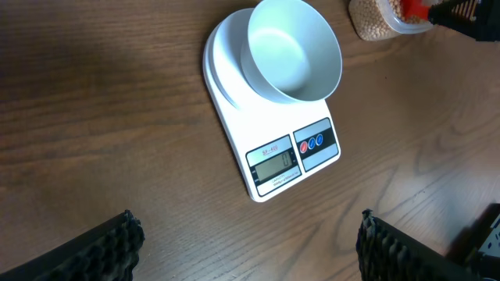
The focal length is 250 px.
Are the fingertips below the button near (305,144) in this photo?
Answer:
Yes
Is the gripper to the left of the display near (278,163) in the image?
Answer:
Yes
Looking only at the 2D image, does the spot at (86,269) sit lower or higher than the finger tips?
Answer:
Lower
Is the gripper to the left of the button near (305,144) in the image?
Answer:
Yes
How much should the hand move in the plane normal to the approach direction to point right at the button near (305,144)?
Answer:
Right: 69 mm / down: 77 mm
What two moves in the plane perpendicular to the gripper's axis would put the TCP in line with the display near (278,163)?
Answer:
Right: 32 mm / down: 89 mm
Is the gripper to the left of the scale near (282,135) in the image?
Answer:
Yes
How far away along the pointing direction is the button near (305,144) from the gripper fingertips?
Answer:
224 mm
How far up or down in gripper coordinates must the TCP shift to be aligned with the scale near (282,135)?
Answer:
Down: 60 mm
